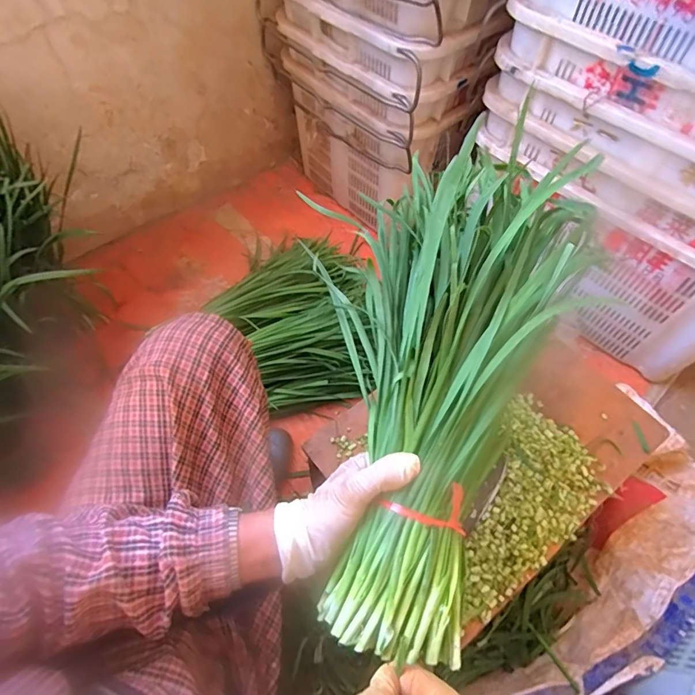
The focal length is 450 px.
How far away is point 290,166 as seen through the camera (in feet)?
4.385

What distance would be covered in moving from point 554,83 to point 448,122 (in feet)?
0.790

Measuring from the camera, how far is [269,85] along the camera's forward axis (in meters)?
1.164

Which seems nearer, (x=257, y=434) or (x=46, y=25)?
(x=257, y=434)

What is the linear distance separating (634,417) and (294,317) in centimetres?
63.0

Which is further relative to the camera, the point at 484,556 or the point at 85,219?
the point at 85,219

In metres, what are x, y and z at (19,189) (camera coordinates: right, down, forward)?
(-0.515, -0.247, 0.705)

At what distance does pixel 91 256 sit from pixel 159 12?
21.55 inches

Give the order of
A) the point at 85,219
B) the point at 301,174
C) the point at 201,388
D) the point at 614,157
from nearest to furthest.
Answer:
the point at 201,388
the point at 614,157
the point at 85,219
the point at 301,174

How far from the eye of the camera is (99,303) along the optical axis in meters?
0.979

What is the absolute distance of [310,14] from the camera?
2.996ft

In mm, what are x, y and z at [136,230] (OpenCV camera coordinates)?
(-540, -298, 1150)

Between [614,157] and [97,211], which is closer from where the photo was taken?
[614,157]

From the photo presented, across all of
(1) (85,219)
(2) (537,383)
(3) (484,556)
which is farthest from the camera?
(1) (85,219)

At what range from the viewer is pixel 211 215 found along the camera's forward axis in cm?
120.2

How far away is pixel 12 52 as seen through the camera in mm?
734

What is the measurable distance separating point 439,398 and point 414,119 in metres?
0.697

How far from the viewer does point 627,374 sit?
1055mm

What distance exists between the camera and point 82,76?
85.2 cm

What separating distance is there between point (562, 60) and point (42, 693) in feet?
3.281

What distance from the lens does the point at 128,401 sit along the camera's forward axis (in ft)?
1.539

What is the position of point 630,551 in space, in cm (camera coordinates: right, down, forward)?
(48.0, 34.6, 76.2)

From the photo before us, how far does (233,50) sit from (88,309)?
0.671 metres
